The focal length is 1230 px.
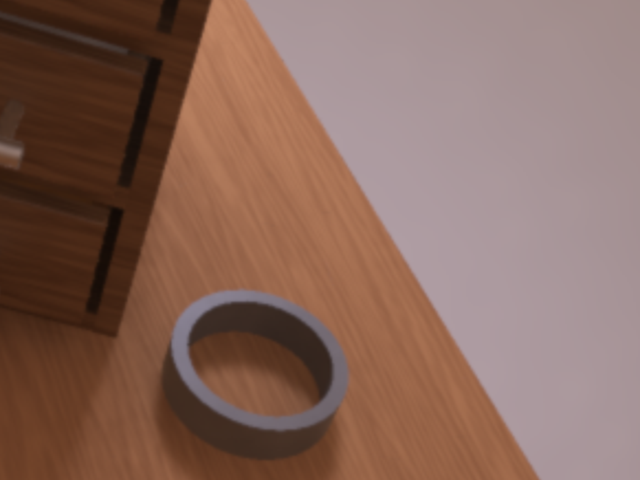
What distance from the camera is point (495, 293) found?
181.8cm

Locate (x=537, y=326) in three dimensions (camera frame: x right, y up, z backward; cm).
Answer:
(31.5, -12.6, -179.2)

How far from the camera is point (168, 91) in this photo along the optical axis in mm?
527

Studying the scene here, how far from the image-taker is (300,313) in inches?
25.47

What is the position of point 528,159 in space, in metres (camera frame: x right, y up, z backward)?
(0.353, 0.135, -2.103)

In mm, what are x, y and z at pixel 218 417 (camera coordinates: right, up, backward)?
(-48, -84, -583)

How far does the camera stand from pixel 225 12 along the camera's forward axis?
0.884 metres

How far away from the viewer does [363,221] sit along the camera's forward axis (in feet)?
2.488

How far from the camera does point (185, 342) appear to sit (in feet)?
1.993

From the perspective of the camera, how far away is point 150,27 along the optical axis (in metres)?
0.494

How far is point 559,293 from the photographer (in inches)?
73.35

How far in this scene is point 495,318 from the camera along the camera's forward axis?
177.8 centimetres
